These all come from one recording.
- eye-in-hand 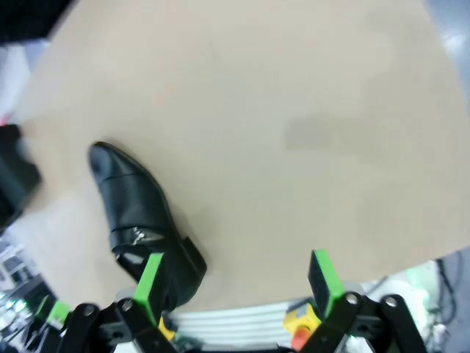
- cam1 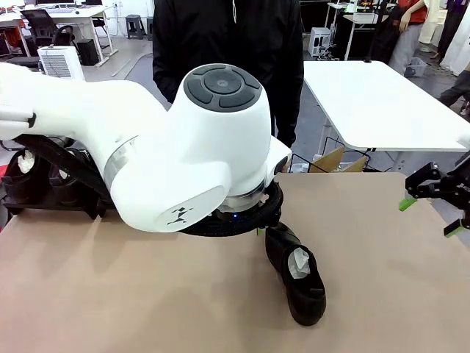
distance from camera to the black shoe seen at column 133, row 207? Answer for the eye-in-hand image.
34.8cm
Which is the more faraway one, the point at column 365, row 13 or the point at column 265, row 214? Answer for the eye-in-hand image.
The point at column 265, row 214
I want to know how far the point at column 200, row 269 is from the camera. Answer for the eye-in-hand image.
39.0cm
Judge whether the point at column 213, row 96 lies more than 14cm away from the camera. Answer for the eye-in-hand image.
Yes
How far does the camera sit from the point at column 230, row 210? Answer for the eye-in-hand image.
35.7cm
